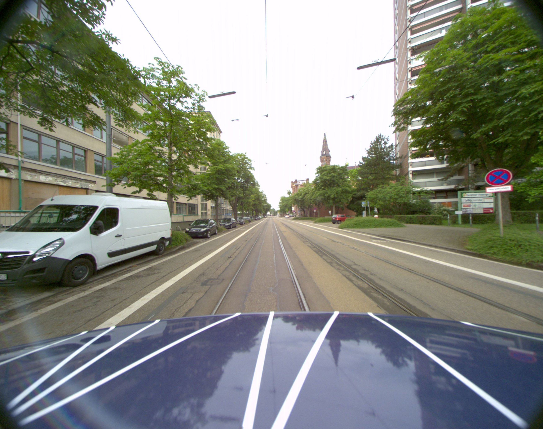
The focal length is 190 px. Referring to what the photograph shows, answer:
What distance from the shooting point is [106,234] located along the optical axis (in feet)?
18.0

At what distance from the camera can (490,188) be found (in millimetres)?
6836

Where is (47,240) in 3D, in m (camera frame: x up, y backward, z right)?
(-0.57, -4.54, -5.37)

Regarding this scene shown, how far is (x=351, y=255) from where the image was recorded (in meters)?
7.64

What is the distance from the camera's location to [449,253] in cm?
787

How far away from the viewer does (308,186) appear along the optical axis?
2248 inches

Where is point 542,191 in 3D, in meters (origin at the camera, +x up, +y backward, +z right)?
(1.88, -14.21, 20.12)

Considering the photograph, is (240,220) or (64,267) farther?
(240,220)

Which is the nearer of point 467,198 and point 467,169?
point 467,198

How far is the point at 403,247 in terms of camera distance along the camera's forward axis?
931 centimetres

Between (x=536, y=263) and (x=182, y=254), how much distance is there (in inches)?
495

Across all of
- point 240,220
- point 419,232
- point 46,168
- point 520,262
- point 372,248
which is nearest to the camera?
point 520,262

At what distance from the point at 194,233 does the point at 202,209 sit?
123 ft

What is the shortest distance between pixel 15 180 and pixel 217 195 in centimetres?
1442

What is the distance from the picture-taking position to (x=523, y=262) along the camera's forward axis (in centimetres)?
573

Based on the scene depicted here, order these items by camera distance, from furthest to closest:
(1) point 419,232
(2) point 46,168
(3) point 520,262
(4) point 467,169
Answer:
1. (4) point 467,169
2. (2) point 46,168
3. (1) point 419,232
4. (3) point 520,262

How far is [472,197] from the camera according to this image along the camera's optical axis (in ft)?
53.0

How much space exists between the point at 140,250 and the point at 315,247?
7.49 meters

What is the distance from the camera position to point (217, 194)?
20814mm

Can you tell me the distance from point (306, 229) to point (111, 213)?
58.2 feet

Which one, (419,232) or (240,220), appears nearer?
(419,232)

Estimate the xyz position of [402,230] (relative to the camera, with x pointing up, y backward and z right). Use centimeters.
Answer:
(-115, -1602, 1093)

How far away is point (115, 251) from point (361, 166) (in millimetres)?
35266
